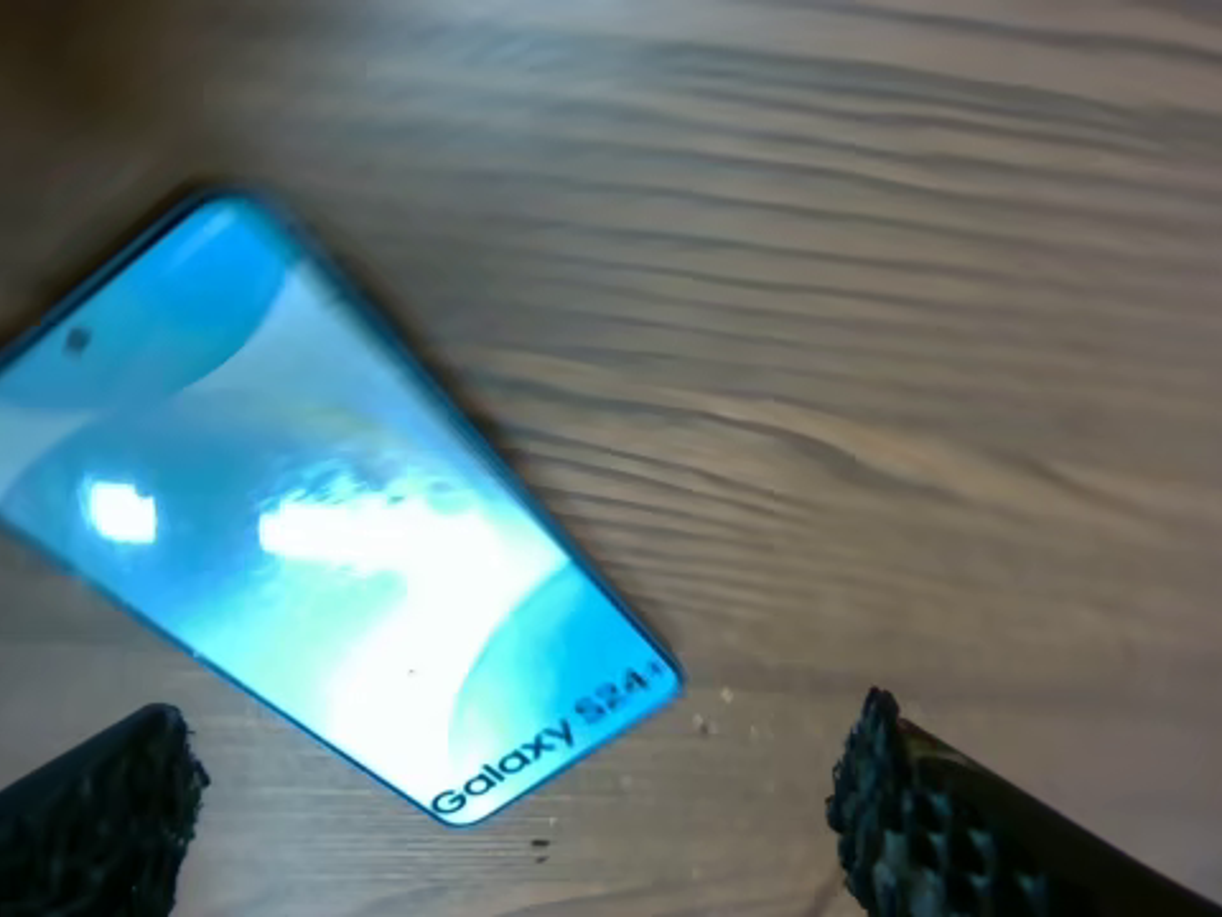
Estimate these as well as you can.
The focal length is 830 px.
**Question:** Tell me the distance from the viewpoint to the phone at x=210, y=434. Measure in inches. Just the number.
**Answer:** 5.7

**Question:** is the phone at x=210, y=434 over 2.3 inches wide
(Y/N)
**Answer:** Y

